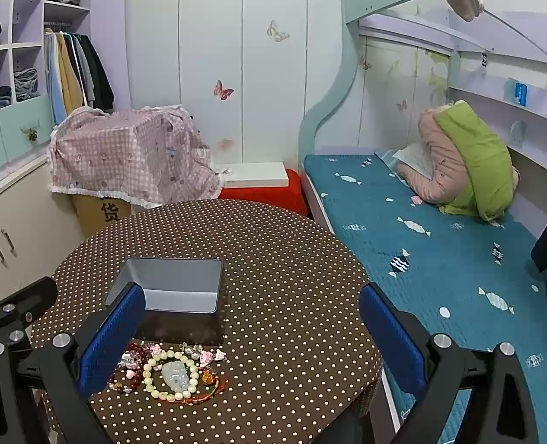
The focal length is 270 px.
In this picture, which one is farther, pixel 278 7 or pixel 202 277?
pixel 278 7

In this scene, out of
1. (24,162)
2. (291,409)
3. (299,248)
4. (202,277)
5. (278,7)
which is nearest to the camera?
(291,409)

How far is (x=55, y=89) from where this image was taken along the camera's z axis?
2.822 ft

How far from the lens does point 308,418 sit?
0.745 feet

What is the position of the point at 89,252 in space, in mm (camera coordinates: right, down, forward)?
(-369, 65, 446)

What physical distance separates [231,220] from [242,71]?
50.48 inches

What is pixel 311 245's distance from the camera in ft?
1.62

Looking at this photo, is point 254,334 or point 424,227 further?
point 424,227

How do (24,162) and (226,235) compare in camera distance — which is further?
(24,162)

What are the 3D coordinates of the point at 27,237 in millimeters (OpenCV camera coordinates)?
(-998, 80, 744)

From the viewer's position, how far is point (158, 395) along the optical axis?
0.754 ft

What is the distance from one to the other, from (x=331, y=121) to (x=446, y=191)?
883mm

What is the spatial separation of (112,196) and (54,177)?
0.31 metres

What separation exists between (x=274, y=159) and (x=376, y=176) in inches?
27.09

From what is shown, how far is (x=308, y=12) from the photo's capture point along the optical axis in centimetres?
126.0

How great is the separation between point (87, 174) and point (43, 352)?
1.22 m

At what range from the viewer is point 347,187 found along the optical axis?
4.476ft

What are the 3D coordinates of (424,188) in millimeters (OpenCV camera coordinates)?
(793, -165, 1226)

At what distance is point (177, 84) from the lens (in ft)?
4.74

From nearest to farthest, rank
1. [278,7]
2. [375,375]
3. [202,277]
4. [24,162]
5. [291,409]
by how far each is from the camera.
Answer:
[291,409] < [375,375] < [202,277] < [24,162] < [278,7]

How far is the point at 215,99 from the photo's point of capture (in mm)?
1529

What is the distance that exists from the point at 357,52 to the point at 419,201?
1.00 meters

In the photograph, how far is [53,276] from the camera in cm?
37.3
